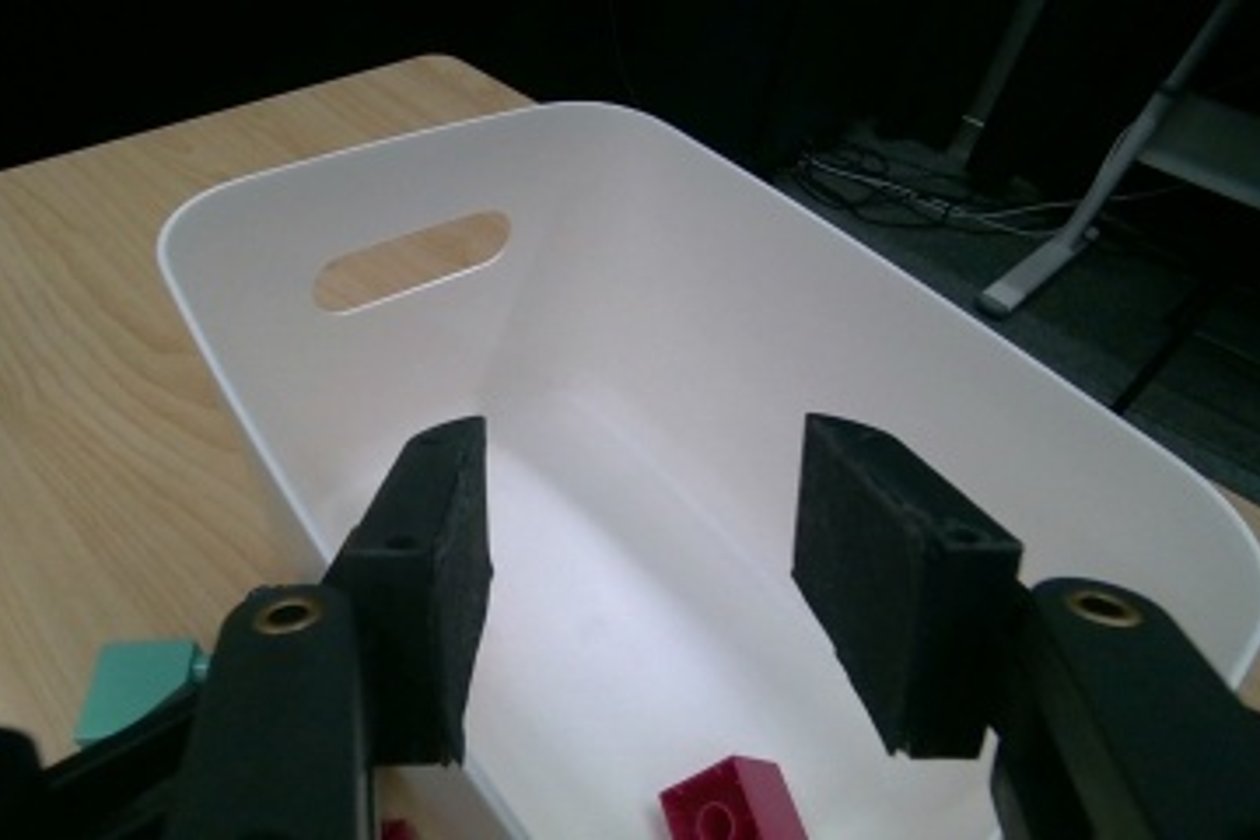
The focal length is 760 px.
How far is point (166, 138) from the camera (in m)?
0.515
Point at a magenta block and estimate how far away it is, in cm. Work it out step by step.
Location: (726, 803)
Edges: (663, 798), (789, 798)
Size in the image = 789 - 663 = 126 px
True size ≈ 4.0 cm
Depth = focal length * true size / size in the image = 760 * 4.0 / 126 = 24.1 cm
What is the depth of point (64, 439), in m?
0.339
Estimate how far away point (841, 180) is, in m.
2.021
